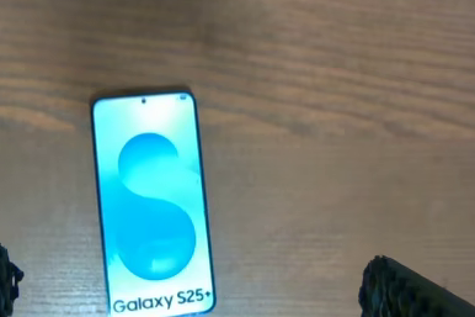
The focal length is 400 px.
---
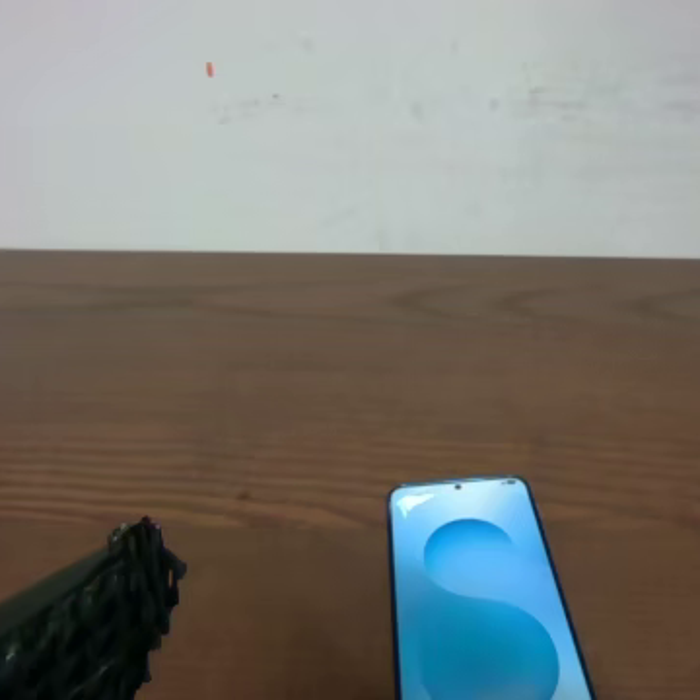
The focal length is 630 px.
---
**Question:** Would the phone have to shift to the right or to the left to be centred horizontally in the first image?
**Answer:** Right.

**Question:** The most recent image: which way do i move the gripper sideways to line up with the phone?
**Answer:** Right.

